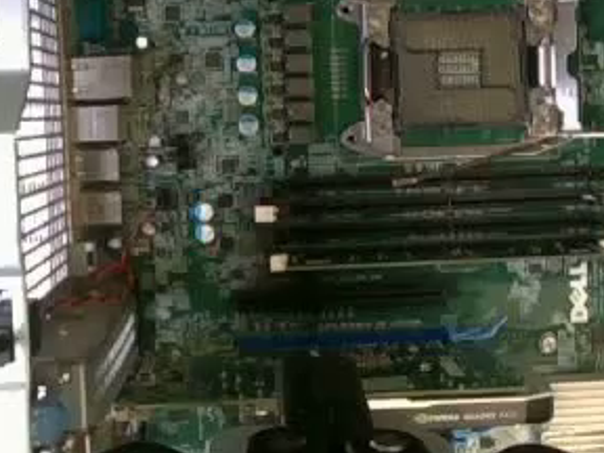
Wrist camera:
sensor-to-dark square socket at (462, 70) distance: 35 cm
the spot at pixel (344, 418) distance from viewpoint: 12 cm
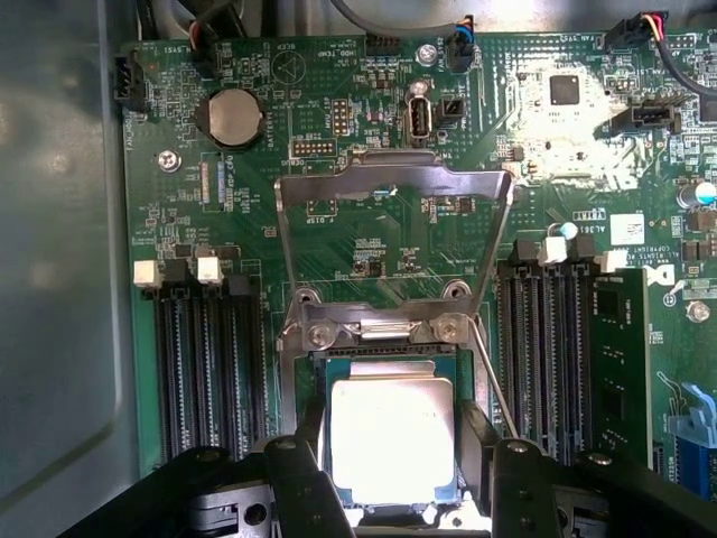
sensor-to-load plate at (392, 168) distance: 11 cm
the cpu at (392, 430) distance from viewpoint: 14 cm
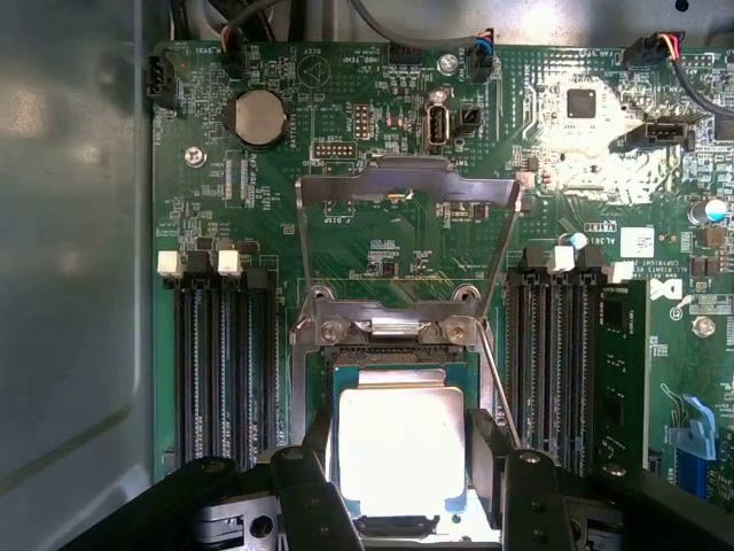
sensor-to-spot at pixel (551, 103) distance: 17 cm
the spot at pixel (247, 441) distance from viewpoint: 17 cm
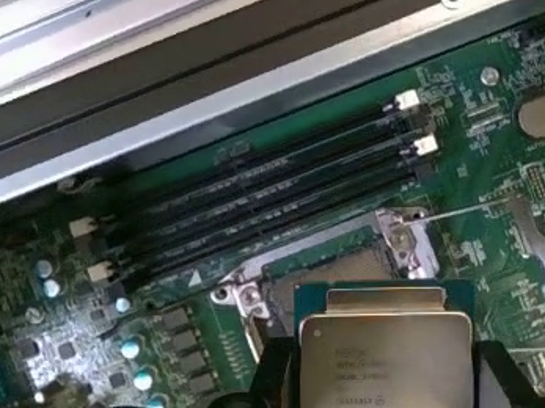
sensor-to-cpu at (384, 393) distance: 14 cm
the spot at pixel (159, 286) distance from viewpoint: 29 cm
